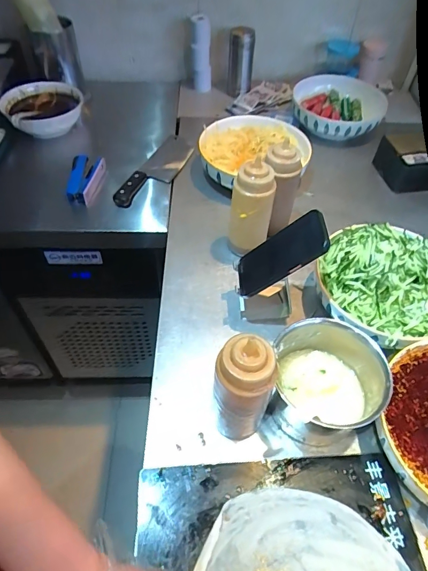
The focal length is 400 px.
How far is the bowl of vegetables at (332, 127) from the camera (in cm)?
100.9
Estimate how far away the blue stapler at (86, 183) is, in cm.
80.1
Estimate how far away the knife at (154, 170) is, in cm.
84.9
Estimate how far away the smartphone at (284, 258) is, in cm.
56.0
